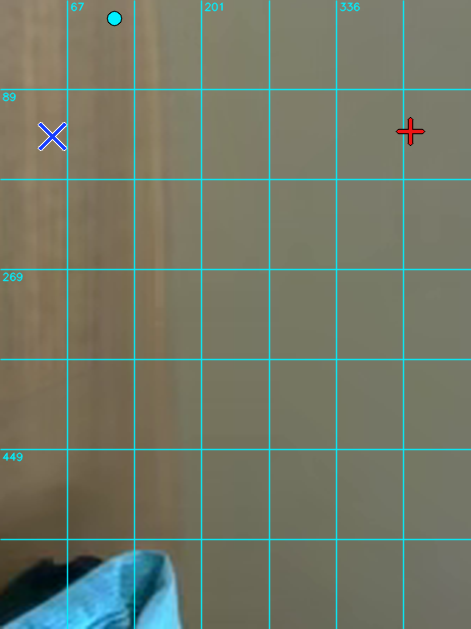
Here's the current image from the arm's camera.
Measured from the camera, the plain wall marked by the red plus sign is 572 millimetres away.
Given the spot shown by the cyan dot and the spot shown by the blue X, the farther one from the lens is the spot shown by the cyan dot.
